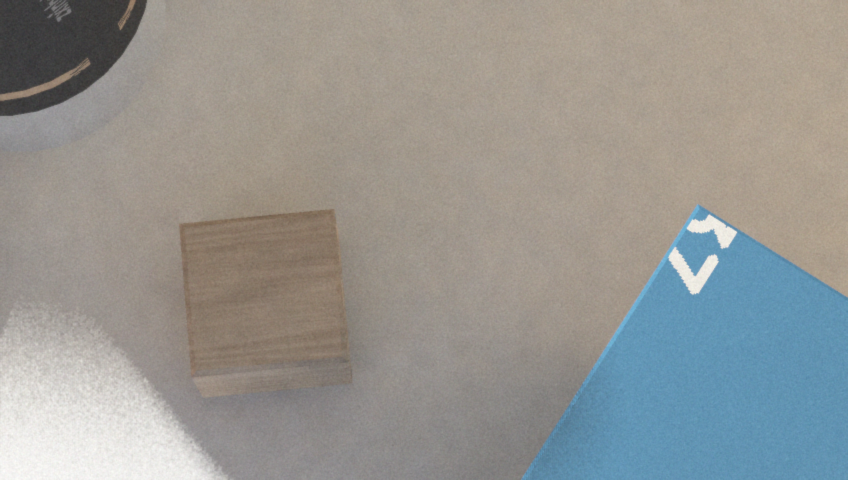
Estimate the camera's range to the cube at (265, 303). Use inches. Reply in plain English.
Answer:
Along the camera's viewing axis, the cube at (265, 303) is 26.9 inches out.
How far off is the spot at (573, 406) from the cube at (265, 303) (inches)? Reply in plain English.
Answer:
The direct distance between the cube at (265, 303) and the spot at (573, 406) works out to 7.1 inches.
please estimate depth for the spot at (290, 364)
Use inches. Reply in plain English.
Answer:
In this image, the depth of the spot at (290, 364) is roughly 26.8 inches.
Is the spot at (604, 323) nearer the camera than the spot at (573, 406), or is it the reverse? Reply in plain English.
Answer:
Between the spot at (604, 323) and the spot at (573, 406), the lens is nearest to the spot at (573, 406).
